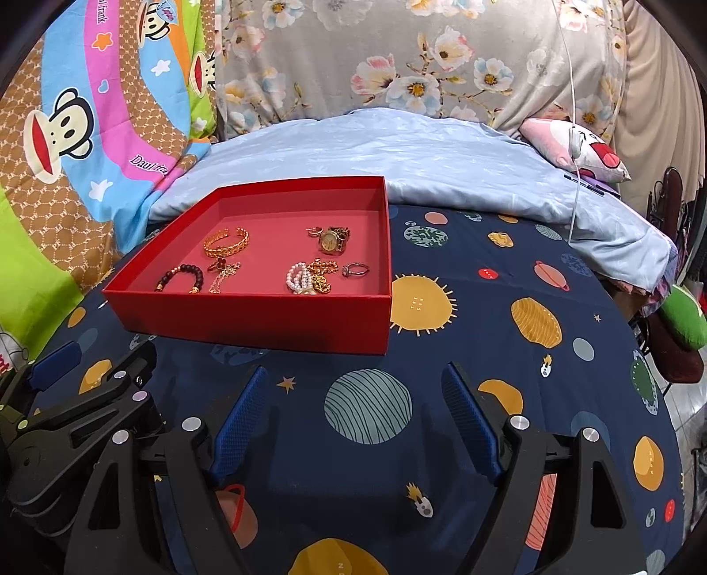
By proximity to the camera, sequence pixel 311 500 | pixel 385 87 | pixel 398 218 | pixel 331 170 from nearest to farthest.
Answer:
pixel 311 500 < pixel 398 218 < pixel 331 170 < pixel 385 87

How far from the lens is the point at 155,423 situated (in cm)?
7.9

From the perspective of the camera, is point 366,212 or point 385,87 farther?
point 385,87

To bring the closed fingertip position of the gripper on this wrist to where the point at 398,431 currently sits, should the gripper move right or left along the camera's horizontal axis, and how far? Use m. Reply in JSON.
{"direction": "right", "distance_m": 0.022}

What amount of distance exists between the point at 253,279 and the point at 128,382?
0.549ft

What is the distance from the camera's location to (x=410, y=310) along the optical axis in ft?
0.676

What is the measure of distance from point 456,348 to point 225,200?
356mm

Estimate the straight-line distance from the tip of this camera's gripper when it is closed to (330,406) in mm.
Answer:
35

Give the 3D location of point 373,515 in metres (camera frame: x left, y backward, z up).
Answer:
(-0.009, -0.101, -0.104)

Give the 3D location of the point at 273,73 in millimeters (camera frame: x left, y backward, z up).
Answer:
(326, -783, 893)

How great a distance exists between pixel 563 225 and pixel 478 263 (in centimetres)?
24.6

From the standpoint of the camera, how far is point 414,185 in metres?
0.347

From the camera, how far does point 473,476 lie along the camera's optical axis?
0.111 metres

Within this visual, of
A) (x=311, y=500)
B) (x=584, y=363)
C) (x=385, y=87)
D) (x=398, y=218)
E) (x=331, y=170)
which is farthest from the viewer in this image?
(x=385, y=87)

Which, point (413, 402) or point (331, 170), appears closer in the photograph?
point (413, 402)

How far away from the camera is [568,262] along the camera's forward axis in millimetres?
265

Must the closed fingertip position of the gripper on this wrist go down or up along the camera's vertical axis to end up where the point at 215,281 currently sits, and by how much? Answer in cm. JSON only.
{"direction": "up", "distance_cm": 5.2}

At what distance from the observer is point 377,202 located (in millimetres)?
344

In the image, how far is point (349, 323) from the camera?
0.510 ft

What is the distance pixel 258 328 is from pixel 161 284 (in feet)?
0.537

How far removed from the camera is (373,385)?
15.6 cm

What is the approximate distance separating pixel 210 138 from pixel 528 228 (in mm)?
1006

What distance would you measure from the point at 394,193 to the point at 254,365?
286 mm

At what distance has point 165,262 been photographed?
24.9cm

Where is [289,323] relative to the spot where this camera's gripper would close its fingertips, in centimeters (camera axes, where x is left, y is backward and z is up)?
(4.0, -3.0, 2.2)

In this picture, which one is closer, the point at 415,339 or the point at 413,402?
the point at 413,402

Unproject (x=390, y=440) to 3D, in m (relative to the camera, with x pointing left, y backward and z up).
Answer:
(-0.019, -0.132, -0.076)
